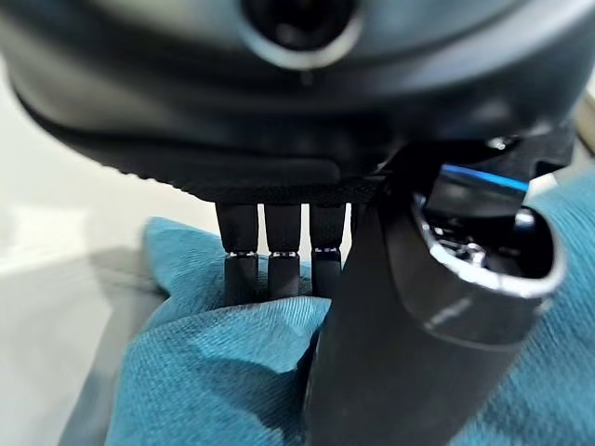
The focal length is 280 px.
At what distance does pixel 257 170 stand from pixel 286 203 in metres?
0.04

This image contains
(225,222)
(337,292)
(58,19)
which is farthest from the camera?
(225,222)

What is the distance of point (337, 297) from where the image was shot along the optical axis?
71 mm

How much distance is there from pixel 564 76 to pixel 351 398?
0.251 ft

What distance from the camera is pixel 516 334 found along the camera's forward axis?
0.172 feet

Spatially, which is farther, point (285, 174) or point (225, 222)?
point (225, 222)

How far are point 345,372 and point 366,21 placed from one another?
0.229 feet

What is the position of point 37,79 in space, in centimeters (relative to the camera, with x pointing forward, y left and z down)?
(4.8, 4.8, -2.7)

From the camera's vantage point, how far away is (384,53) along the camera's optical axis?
0.144ft

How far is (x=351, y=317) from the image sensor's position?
65 mm

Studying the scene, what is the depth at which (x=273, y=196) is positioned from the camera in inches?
3.39

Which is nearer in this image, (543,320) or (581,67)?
(581,67)

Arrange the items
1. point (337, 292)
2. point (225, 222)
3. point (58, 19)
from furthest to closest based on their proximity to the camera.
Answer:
point (225, 222) > point (337, 292) > point (58, 19)

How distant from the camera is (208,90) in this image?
0.154 feet

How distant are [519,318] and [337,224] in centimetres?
8.6

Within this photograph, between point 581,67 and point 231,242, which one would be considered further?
point 231,242

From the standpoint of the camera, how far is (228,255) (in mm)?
135

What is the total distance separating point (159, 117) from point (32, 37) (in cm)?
2.2

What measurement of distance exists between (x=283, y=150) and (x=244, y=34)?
0.02 meters

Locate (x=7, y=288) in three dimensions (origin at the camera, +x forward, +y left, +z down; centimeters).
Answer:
(13.7, 15.0, 2.7)

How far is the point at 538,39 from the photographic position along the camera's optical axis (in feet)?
0.14

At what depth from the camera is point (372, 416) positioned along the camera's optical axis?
6.7 cm

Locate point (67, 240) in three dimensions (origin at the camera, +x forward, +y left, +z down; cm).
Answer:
(16.2, 14.1, 0.4)
